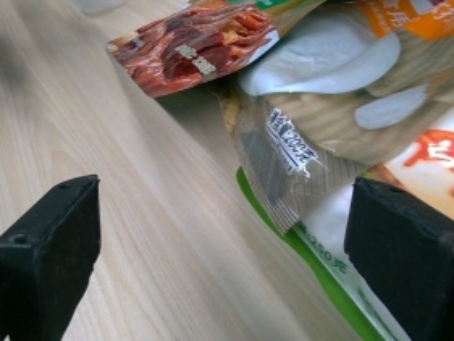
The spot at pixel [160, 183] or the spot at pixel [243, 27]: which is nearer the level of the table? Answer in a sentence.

The spot at pixel [160, 183] is lower.

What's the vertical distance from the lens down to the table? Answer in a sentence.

The camera is at 15.6 cm.

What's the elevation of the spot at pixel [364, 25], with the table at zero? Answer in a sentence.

It's 2.5 cm up.

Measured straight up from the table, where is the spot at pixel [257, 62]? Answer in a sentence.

It's 4.0 cm up.

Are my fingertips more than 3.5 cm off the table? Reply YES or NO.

YES

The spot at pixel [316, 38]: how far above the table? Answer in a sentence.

It's 3.3 cm up.

